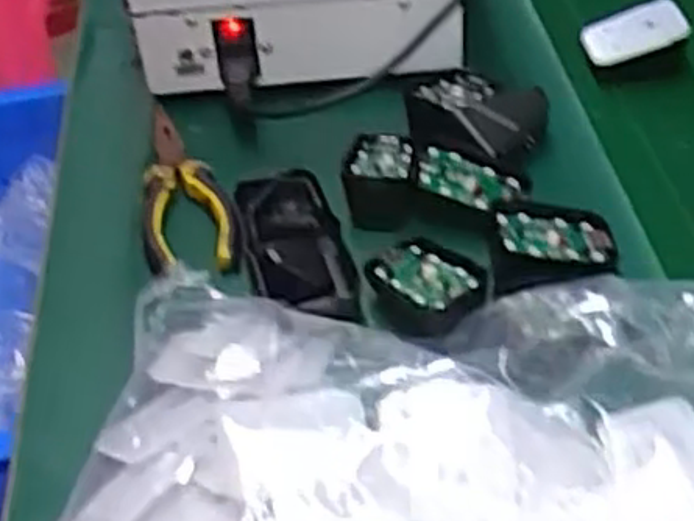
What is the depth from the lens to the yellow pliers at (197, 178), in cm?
62.2
